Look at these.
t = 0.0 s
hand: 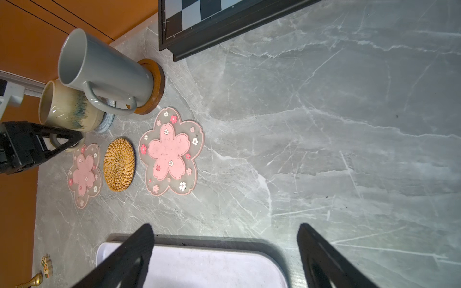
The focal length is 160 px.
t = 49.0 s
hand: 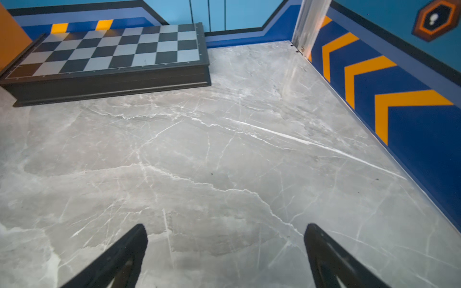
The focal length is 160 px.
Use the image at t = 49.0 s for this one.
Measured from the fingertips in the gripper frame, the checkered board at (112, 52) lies 0.197 metres left, 0.091 metres up and 0.247 metres forward.
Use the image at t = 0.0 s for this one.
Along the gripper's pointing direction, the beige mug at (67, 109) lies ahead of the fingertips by 0.230 metres.
